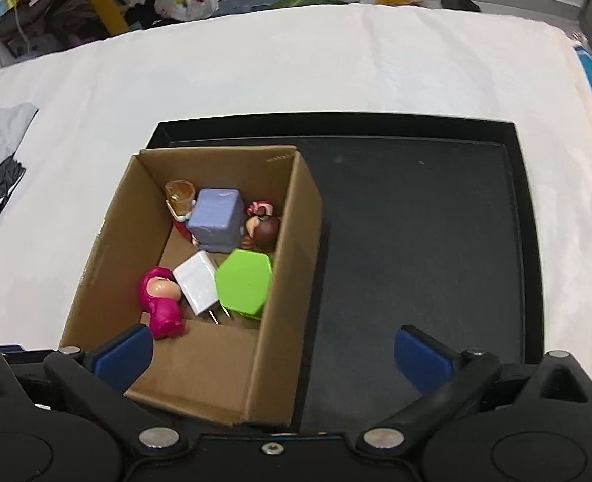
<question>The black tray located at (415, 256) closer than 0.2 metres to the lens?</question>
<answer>nope</answer>
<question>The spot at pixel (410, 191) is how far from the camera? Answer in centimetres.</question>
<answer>Roughly 36.8 centimetres from the viewpoint.</answer>
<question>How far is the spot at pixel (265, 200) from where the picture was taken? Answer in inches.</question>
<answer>The spot at pixel (265, 200) sits about 13.6 inches away.</answer>
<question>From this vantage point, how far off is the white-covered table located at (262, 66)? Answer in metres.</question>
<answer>I'd estimate 0.498 metres.</answer>
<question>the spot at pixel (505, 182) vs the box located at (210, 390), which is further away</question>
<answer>The spot at pixel (505, 182), it's more distant.</answer>
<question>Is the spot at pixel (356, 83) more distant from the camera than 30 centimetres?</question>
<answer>yep</answer>
